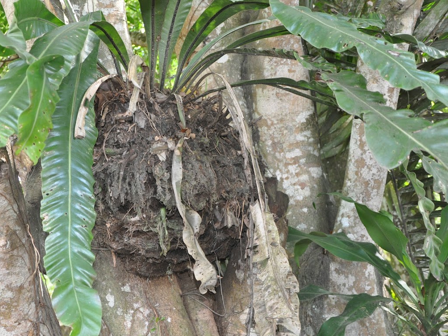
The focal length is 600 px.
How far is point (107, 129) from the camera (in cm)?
139.7
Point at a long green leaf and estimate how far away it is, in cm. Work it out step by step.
Location: (290, 84)
Edges: (201, 93), (332, 92)
Size in the image = sqrt((332 - 201)^2 + (93 - 92)^2) = 131 px
True size ≈ 31.2 cm
Distance from the camera = focal length * true size / size in the image = 600 * 31.2 / 131 = 142.9 cm
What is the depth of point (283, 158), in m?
1.87
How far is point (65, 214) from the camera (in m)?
1.16
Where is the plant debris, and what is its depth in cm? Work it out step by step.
Location: (151, 186)
Edges: (143, 91), (180, 271)
Size in the image = sqrt((180 - 143)^2 + (271 - 91)^2) = 184 px
True size ≈ 43.1 cm
Distance from the camera = focal length * true size / size in the image = 600 * 43.1 / 184 = 140.5 cm
